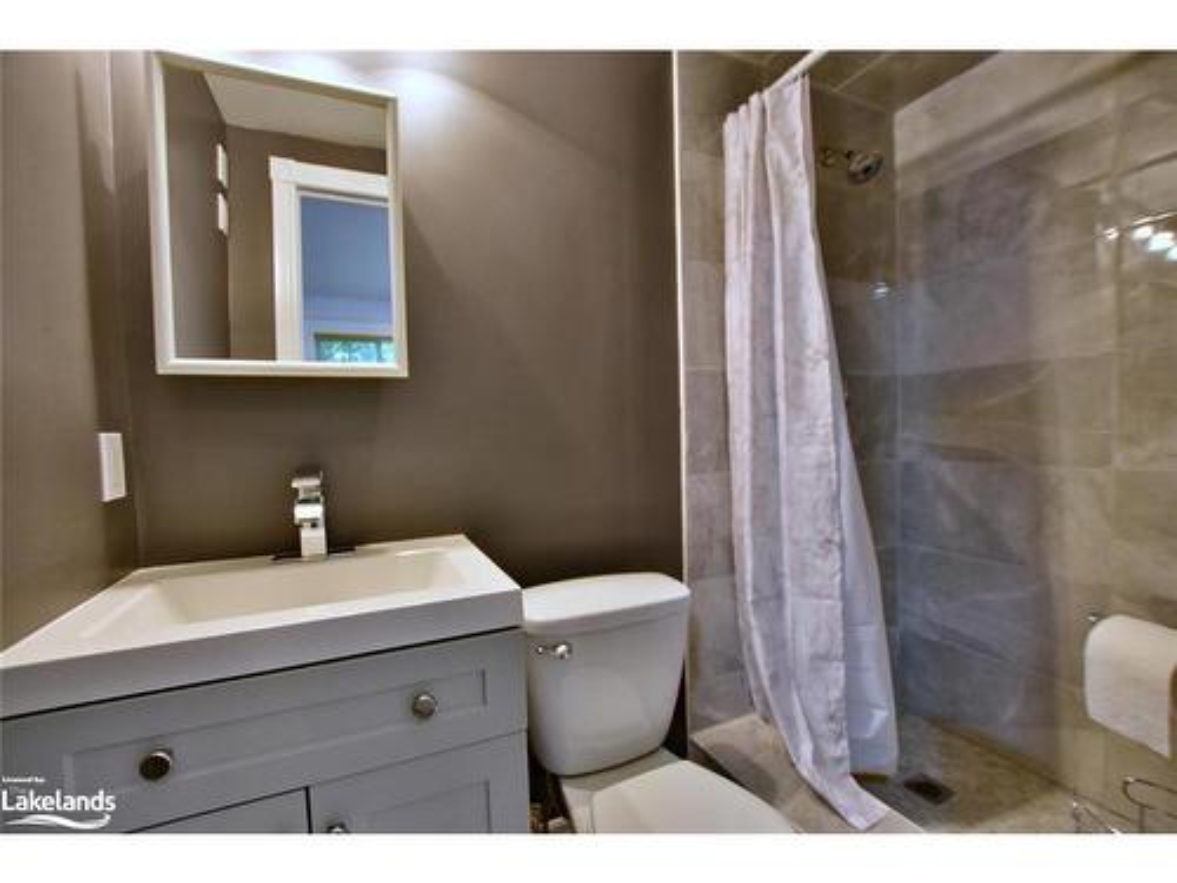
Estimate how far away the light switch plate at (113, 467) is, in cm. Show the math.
Edge pixels: (110, 431), (114, 501)
Real size ≈ 12.3 cm
Apparent size = √((114 - 110)² + (501 - 431)²) = 70 px
Focal length ≈ 490 px
Depth = focal length × real size / apparent size = 490 × 12.3 / 70 = 86.1 cm
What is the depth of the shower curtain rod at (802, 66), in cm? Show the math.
Edge pixels: (776, 81), (828, 51)
Real size ≈ 14.1 cm
Apparent size = √((828 - 776)² + (81 - 51)²) = 60 px
Depth = focal length × real size / apparent size = 490 × 14.1 / 60 = 115.2 cm
